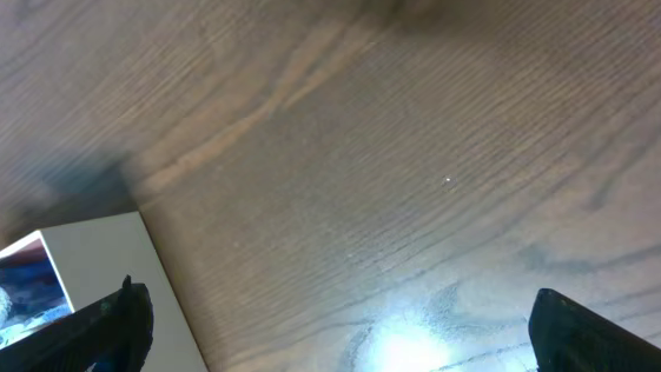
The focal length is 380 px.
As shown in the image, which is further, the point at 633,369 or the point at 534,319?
the point at 534,319

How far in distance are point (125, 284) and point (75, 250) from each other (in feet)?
0.150

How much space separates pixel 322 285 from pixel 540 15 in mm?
249

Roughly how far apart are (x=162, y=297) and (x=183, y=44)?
22.0 centimetres

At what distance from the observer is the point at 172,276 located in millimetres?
351

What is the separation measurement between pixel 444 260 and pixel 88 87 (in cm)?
35.8

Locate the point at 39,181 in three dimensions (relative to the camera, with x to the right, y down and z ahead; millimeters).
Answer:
(-295, -4, 393)

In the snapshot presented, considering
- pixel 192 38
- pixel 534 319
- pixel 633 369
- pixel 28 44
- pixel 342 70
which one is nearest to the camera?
pixel 633 369

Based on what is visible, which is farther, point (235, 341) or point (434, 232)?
point (235, 341)

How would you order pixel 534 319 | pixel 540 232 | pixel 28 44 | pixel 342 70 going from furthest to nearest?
pixel 28 44, pixel 342 70, pixel 540 232, pixel 534 319

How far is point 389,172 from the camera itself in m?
0.284

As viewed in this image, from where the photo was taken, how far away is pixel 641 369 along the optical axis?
6.1cm

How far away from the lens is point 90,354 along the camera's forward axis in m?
0.076

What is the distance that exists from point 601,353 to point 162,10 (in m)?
0.380

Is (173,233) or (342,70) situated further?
(173,233)

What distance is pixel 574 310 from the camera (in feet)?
0.258

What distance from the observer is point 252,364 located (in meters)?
0.332

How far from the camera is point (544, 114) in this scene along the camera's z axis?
249 millimetres

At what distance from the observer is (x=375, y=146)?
0.286 meters

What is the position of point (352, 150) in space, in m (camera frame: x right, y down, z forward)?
(0.017, -0.027, 0.291)

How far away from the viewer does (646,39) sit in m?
0.229

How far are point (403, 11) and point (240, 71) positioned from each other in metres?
0.138

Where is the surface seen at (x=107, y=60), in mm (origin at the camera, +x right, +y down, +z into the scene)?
(-207, -117, 356)
